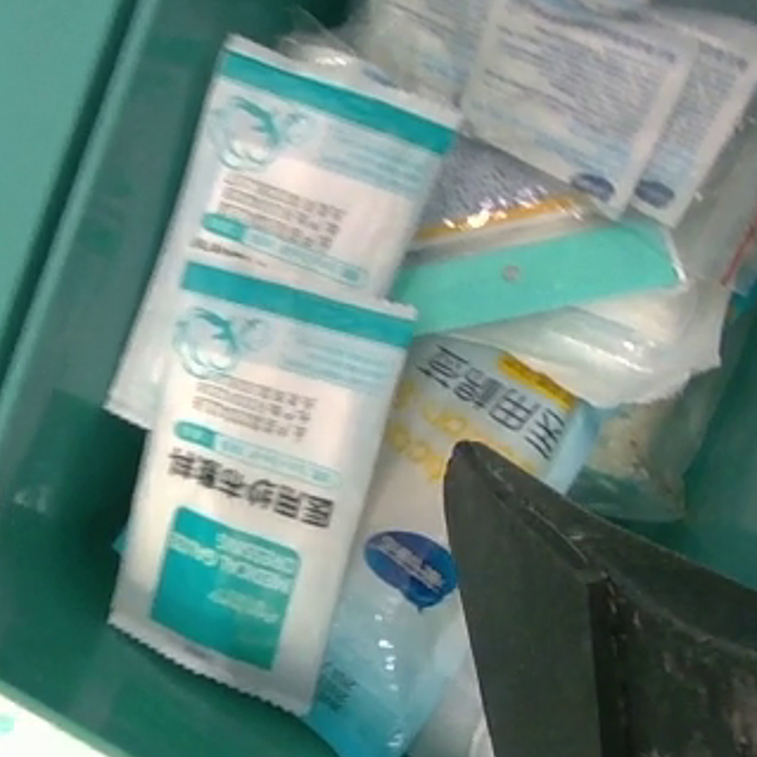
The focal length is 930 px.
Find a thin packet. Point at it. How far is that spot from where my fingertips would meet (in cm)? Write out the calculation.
Where the fingertips would meet: at (212, 470), depth ≈ 14.9 cm
Thin packet: at (281, 378), depth ≈ 22.5 cm
Forward = object depth − fingertip depth = 22.5 − 14.9 = 7.6 cm
Right of the fingertips ≈ 1.3 cm
Down from the fingertips ≈ -1.2 cm
Straight-line distance = √(forward² + right² + down²) = √(7.6² + 1.3² + (-1.2)²) = 7.8 cm
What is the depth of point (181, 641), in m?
0.234
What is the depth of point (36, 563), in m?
0.233
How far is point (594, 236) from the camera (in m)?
0.229
